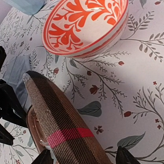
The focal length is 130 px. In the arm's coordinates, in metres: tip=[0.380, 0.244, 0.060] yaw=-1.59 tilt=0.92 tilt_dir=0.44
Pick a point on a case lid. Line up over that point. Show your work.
Case lid: at (70, 126)
Where the gripper would land: (84, 155)
Error right in the picture ~ -0.001 m
Error up in the picture ~ 0.021 m
Picture right, in the arm's axes = (cos(yaw), sin(yaw)) = (cos(-1.59), sin(-1.59)) = (-0.019, -1.000)
Picture up, in the arm's axes = (-sin(yaw), cos(yaw)) = (1.000, -0.019)
Move = error right * picture right + error up * picture up = -0.001 * (-0.019, -1.000) + 0.021 * (1.000, -0.019) = (0.021, 0.001) m
Target = tip + move = (0.380, 0.244) + (0.021, 0.001) = (0.401, 0.245) m
Distance to move = sqrt(0.021**2 + 0.001**2) = 0.021 m
Lined up already (within 0.02 m)? 0.021 >= 0.02, so no
